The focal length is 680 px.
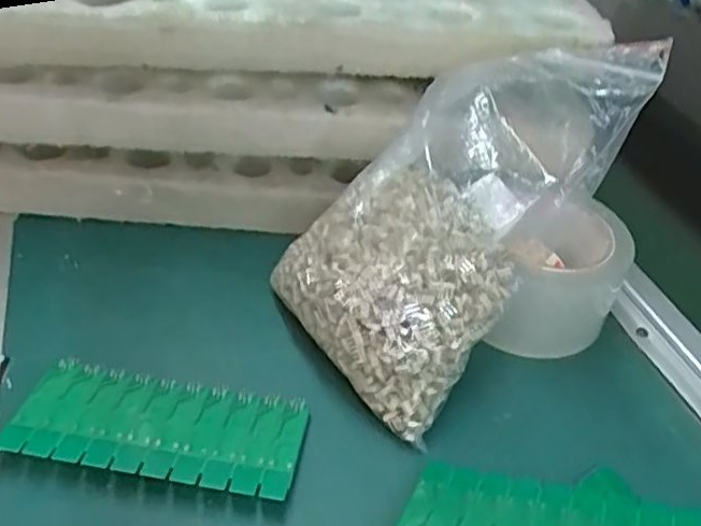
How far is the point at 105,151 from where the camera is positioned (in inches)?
17.79

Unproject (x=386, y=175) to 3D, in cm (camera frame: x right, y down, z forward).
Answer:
(2.0, -4.8, 37.2)

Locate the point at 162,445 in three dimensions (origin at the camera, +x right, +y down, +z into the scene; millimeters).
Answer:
(-90, 88, 328)

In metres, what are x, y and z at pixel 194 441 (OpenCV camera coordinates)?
(-0.076, 0.086, 0.331)

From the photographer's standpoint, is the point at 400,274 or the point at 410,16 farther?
the point at 410,16

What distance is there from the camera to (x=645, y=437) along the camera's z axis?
374mm

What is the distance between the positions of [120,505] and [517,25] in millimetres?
343

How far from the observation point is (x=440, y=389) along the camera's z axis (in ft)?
1.16

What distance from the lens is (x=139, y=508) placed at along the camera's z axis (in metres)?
0.32

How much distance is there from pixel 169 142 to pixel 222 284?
9.5cm

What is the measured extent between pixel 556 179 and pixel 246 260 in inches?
8.62

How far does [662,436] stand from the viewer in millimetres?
374

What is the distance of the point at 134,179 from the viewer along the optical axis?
1.489ft

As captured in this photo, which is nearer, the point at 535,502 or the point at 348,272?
the point at 535,502

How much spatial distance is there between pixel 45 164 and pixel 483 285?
29.7cm

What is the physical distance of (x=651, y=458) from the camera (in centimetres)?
36.5

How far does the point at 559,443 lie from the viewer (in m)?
0.37

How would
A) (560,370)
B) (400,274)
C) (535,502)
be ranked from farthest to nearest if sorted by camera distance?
(560,370) > (400,274) > (535,502)

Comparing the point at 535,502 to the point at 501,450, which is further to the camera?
the point at 501,450

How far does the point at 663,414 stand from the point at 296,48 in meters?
0.31

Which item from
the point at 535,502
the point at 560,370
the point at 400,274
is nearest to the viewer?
the point at 535,502

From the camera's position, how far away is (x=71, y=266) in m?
0.43

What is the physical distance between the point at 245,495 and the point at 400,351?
0.10 meters
